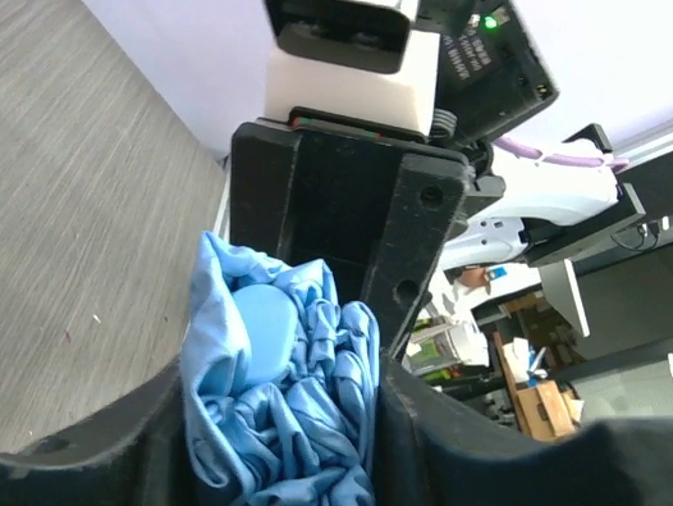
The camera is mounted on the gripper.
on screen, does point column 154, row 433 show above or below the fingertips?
below
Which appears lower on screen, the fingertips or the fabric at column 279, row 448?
the fabric at column 279, row 448
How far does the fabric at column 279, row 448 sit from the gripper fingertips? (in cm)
roughly 5.6cm
